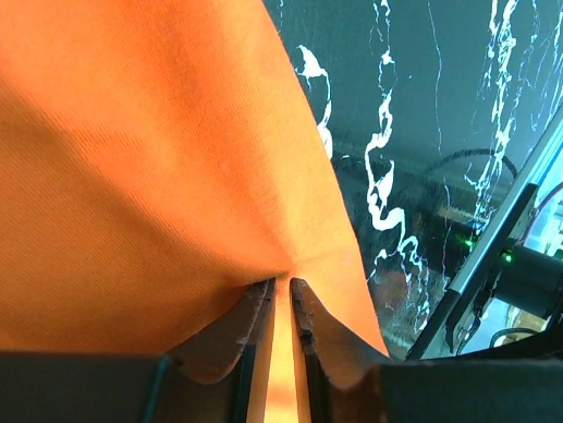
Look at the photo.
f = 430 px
Is the surface at (249,87) less than 0.055m away from where the picture was taken?
no
Please estimate how far the surface at (342,204) lies from the surface at (212,229). Report lengths in meters.
0.054m
How far from the camera would you say the surface at (449,343) is in meters?
0.425m
What is the Euclidean distance between the surface at (138,350) and the surface at (119,192) in meters?
0.047m
Camera-to-surface at (342,204) range in meters?
0.151m
Determine whether the surface at (356,178) is positioned at a distance of less than 0.4m from the camera.
yes
Less than 0.28m from the camera: is that where the surface at (212,229) is?
yes
